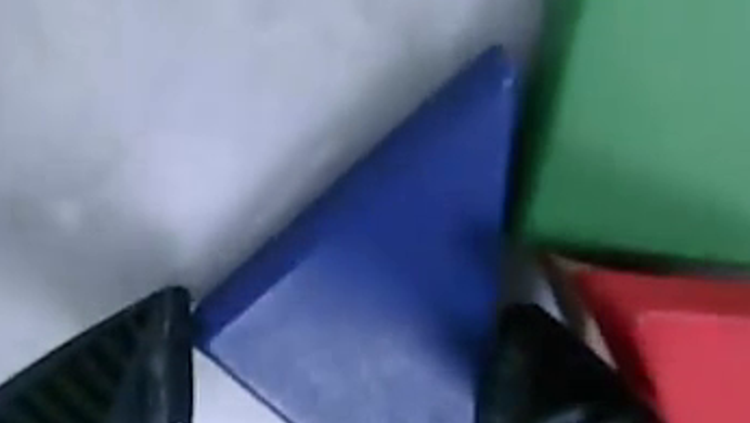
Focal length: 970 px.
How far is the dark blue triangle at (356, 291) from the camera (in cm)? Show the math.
Actual span ≈ 2.9 cm
Opposite edges: (230, 276), (492, 308)
Span in the image = √((492 − 230)² + (308 − 276)²) = 264 px
Distance from the camera = focal length × actual span ÷ span in the image = 970 × 2.9 ÷ 264 = 10.7 cm
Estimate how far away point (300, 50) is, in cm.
10.4
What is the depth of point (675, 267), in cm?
10.5
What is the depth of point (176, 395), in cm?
10.8
